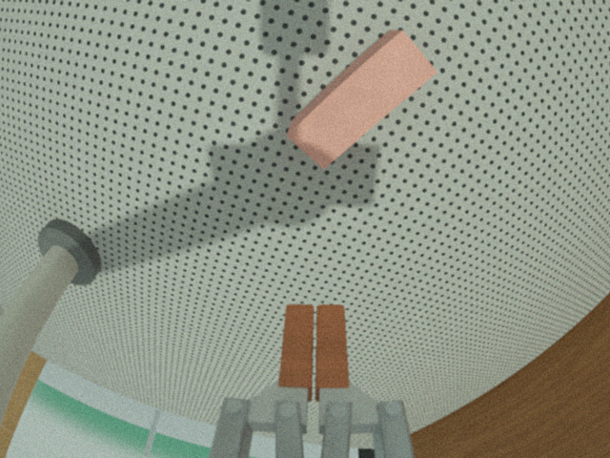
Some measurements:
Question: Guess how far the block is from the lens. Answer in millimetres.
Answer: 171 millimetres.

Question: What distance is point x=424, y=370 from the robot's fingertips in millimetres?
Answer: 406 millimetres.

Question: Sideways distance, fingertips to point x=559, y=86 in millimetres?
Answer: Right: 198 millimetres.

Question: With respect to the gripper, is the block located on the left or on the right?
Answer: Right.

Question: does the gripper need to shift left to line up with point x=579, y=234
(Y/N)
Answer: N.

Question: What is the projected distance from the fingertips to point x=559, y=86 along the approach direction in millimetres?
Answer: 145 millimetres.

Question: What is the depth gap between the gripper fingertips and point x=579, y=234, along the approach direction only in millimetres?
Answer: 145 millimetres.

